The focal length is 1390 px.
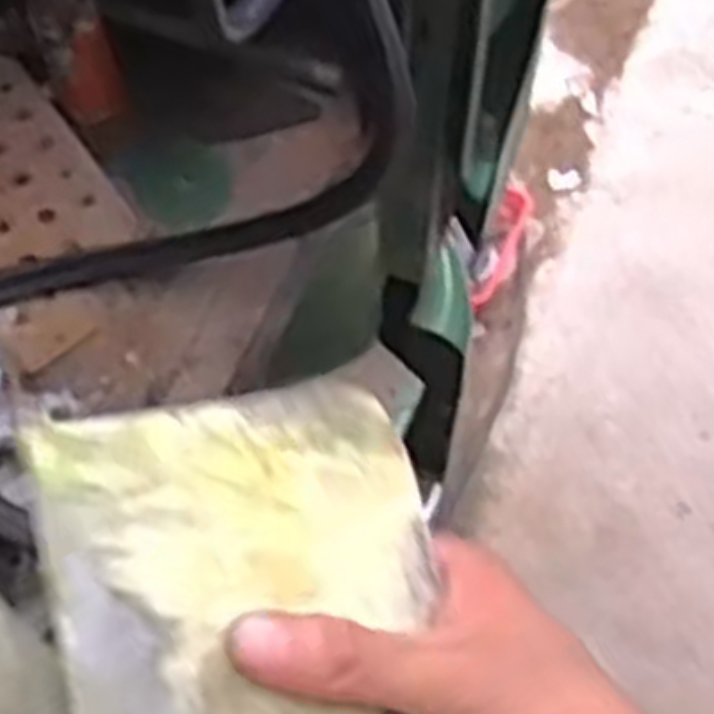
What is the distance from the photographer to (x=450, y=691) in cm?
35.5

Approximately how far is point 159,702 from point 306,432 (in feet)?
0.27

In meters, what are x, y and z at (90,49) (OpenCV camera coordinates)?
(-0.243, -0.280, 1.332)

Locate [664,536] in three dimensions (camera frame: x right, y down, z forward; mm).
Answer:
(574, 334, 2534)

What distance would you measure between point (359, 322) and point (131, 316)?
459mm

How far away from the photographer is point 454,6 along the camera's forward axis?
1.34 meters

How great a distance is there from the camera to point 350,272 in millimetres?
1662

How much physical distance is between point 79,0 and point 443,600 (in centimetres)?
103.7

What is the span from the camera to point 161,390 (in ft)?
4.27

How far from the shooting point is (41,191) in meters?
1.39

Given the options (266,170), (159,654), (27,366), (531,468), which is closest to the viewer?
(159,654)

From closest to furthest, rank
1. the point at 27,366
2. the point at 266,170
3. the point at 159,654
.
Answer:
the point at 159,654 < the point at 27,366 < the point at 266,170

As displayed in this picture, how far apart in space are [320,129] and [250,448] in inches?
43.29

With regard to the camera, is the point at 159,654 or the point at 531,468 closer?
the point at 159,654

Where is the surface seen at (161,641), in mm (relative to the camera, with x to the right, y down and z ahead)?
(-50, 73, 356)

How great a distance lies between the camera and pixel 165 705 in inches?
13.88

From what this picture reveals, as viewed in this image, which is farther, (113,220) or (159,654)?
(113,220)

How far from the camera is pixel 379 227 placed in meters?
1.61

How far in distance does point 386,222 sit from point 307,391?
3.995 feet

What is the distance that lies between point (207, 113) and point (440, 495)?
0.91m

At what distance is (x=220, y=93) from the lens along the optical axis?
1.40 metres

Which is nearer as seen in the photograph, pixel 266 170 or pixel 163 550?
pixel 163 550

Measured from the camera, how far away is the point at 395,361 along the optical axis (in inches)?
69.62
